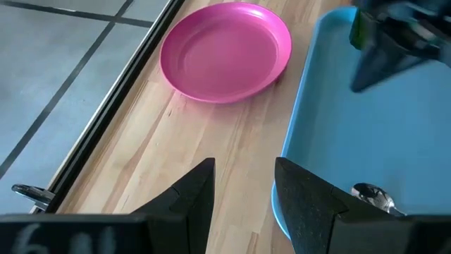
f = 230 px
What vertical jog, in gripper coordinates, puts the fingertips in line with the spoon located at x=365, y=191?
For the arm to point straight at the spoon located at x=365, y=191, its up/down shift in the gripper's own frame is 0.128 m down.
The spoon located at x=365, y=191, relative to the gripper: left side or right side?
The lateral correction needed for the spoon located at x=365, y=191 is to the right.
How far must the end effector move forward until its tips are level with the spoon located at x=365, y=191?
The along-axis distance from the fingertips to the spoon located at x=365, y=191 works out to 0.162 m.
